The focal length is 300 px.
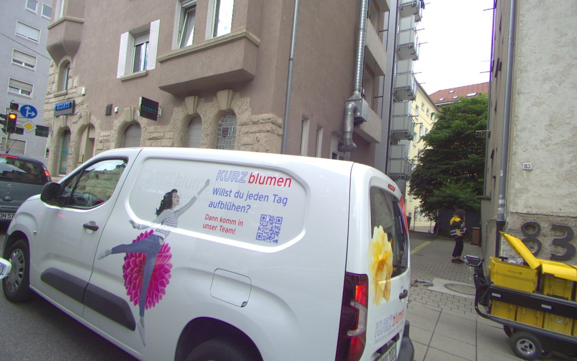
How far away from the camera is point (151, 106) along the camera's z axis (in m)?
9.97

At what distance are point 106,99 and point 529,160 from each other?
1403cm

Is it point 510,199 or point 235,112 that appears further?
point 235,112

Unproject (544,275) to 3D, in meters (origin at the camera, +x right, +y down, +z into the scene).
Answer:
(3.13, 1.02, 3.64)

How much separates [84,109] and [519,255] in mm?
15812

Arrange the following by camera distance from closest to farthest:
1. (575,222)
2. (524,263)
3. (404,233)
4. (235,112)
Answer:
(404,233) → (524,263) → (575,222) → (235,112)

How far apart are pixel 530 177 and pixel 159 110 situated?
10.3 m

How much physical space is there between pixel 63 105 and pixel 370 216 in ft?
56.2

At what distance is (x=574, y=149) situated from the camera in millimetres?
4516

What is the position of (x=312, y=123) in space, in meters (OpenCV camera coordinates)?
(0.74, -1.99, 9.45)

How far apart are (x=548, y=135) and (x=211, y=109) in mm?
7803

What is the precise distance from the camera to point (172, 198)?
7.20ft

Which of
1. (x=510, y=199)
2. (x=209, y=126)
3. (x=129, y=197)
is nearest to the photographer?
(x=129, y=197)

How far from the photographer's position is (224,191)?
6.61 feet

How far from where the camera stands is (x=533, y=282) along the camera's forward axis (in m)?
3.67

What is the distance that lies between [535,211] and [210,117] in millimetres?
7885

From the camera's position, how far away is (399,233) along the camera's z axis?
206cm

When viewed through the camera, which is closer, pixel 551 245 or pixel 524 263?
pixel 524 263

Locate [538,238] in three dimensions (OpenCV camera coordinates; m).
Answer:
(3.84, 0.75, 4.58)

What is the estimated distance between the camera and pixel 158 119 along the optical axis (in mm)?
10262

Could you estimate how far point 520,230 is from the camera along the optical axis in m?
4.72

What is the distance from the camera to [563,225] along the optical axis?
445 centimetres
